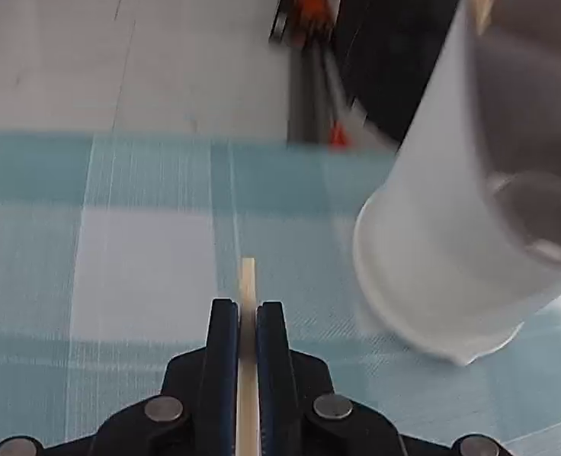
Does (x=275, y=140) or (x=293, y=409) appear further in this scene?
(x=275, y=140)

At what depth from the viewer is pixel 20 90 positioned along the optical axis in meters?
0.811

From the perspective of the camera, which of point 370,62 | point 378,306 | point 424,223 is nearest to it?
point 424,223

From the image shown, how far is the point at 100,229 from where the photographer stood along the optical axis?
23.5cm

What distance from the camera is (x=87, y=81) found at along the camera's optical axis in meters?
0.869

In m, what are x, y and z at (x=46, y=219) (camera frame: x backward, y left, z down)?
(-0.229, 0.124, -0.003)

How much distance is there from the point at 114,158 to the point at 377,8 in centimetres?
37.5

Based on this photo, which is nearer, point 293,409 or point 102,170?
point 293,409

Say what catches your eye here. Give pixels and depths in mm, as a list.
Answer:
- teal checked cloth (61,260): 220 mm
- white utensil holder (441,215): 176 mm
- pale wooden chopstick (247,444): 120 mm

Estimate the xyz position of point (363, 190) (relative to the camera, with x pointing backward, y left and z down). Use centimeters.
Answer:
(-30.0, -5.4, -2.4)

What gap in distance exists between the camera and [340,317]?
0.803 feet

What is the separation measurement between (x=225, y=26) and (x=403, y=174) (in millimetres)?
1004

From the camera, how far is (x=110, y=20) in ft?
3.263

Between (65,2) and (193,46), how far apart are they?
0.377 meters

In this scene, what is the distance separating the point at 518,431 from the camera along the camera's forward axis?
0.227 meters

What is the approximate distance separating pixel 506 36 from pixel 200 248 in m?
0.188

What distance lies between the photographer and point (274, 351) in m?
0.097

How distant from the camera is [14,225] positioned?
0.221m
